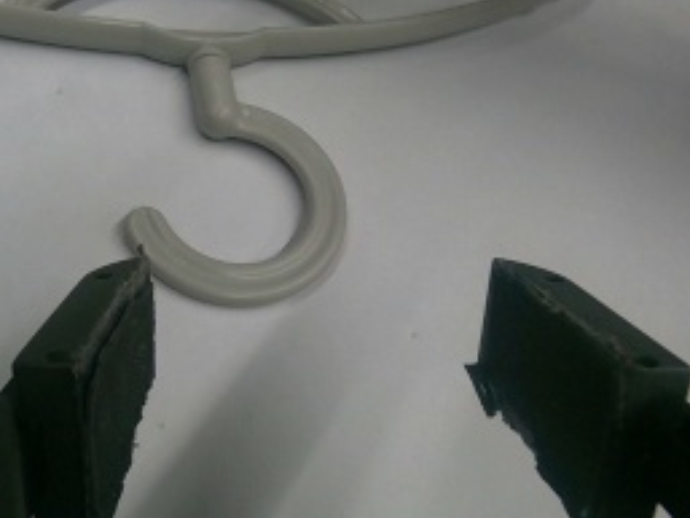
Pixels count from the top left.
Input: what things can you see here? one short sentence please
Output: a grey plastic hanger on a white surface, with two dark gripper fingers in front.
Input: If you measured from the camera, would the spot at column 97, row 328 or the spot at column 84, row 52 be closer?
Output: The spot at column 97, row 328
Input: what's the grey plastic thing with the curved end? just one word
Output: hanger
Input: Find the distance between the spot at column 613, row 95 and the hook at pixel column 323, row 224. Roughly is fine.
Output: About 16 centimetres
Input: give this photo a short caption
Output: gripper reaching toward a grey hanger
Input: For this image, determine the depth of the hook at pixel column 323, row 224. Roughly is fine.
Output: About 18 centimetres
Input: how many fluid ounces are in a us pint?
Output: 16 fluid ounces
